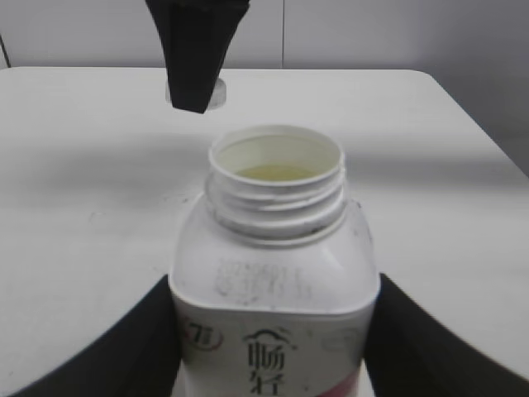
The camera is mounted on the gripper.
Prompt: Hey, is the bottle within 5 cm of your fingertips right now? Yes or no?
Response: Yes

